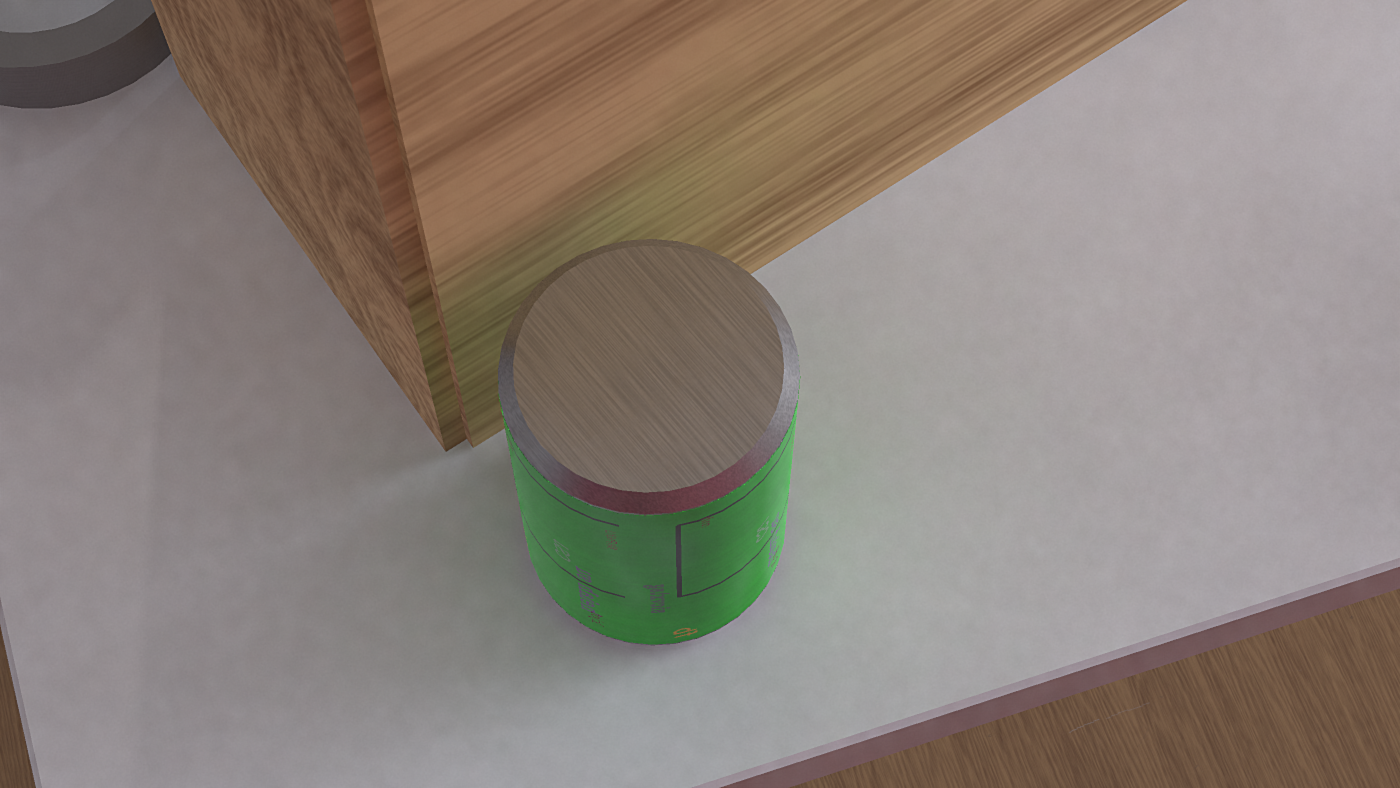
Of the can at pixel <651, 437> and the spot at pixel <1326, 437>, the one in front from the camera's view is the can at pixel <651, 437>.
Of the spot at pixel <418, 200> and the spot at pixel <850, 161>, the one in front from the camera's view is the spot at pixel <418, 200>.
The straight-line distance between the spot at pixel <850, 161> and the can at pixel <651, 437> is 15 cm.
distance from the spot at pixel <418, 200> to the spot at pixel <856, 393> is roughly 19 cm
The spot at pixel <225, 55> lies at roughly 62 cm from the camera.
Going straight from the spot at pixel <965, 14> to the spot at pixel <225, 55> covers 20 cm.
